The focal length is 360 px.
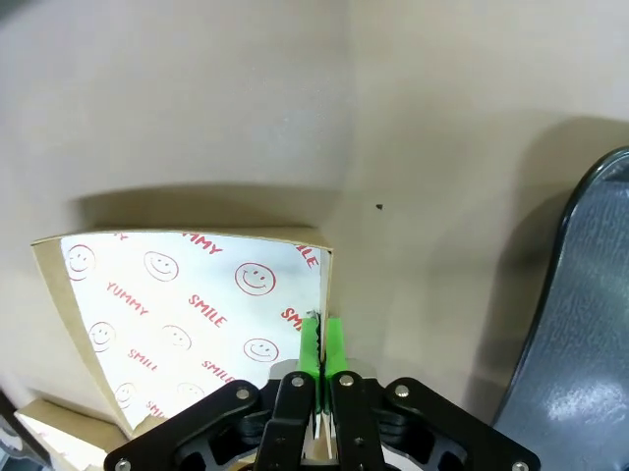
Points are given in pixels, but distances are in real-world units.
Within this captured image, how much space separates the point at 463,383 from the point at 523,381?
3.5 centimetres

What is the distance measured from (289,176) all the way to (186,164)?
41mm

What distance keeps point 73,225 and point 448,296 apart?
18.1cm

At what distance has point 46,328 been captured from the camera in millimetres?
194

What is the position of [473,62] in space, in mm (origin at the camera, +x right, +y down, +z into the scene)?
(53, -61, 101)

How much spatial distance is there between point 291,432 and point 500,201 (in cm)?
10.9

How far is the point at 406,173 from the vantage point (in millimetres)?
123

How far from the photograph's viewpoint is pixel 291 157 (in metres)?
0.125

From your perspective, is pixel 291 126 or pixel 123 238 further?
pixel 123 238

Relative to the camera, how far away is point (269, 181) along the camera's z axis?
13.0 cm

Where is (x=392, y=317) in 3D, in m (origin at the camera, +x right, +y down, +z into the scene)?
(0.034, 0.033, 0.154)

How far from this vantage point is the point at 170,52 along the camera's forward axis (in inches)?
4.29

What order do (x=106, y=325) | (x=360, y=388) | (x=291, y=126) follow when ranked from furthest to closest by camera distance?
(x=106, y=325), (x=291, y=126), (x=360, y=388)

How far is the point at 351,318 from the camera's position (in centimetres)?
15.6

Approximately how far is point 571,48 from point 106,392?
0.288 metres

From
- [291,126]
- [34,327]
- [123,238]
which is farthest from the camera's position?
[34,327]

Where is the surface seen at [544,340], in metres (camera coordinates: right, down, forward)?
(0.115, 0.048, 0.147)

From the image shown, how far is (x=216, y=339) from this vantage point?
0.528 ft

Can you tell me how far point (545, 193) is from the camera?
11.9cm

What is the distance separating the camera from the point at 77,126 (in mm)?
125

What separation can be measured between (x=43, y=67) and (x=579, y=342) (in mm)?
295

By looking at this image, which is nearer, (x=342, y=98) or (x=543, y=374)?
(x=342, y=98)
